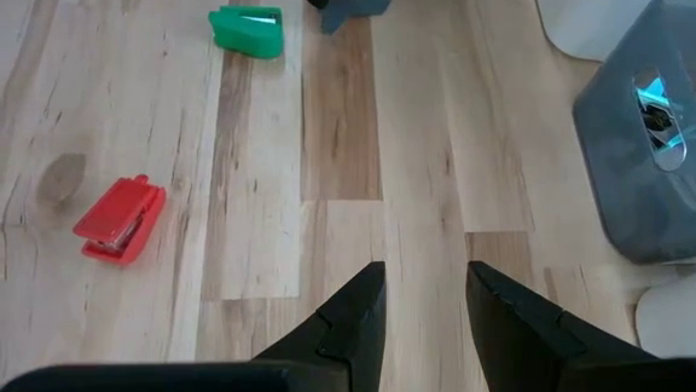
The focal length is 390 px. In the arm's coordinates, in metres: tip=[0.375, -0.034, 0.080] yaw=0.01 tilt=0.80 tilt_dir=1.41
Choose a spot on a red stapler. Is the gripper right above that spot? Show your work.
Red stapler: at (116, 225)
Spot straight below the gripper: (385, 322)
Offset right in the image ~ -0.117 m
Offset up in the image ~ 0.031 m
Image right, in the arm's axes = (cos(yaw), sin(yaw)) = (cos(0.01), sin(0.01)) = (1.000, 0.010)
Image up, in the arm's axes = (-sin(yaw), cos(yaw)) = (-0.010, 1.000)
Move = offset right * image right + offset up * image up = -0.117 * (1.000, 0.010) + 0.031 * (-0.010, 1.000) = (-0.117, 0.030) m
Target = tip + move = (0.375, -0.034) + (-0.117, 0.030) = (0.258, -0.004) m
Distance to move = sqrt((-0.117)**2 + 0.030**2) = 0.121 m
Lined up (within 0.02 m)? 0.121 >= 0.02, so no
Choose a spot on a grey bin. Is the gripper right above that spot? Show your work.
Grey bin: at (670, 153)
Spot straight below the gripper: (385, 322)
Offset right in the image ~ 0.128 m
Offset up in the image ~ 0.074 m
Image right, in the arm's axes = (cos(yaw), sin(yaw)) = (cos(0.01), sin(0.01)) = (1.000, 0.010)
Image up, in the arm's axes = (-sin(yaw), cos(yaw)) = (-0.010, 1.000)
Move = offset right * image right + offset up * image up = 0.128 * (1.000, 0.010) + 0.074 * (-0.010, 1.000) = (0.127, 0.075) m
Target = tip + move = (0.375, -0.034) + (0.127, 0.075) = (0.502, 0.041) m
Distance to move = sqrt(0.127**2 + 0.075**2) = 0.147 m
Lined up (within 0.02 m)? 0.147 >= 0.02, so no
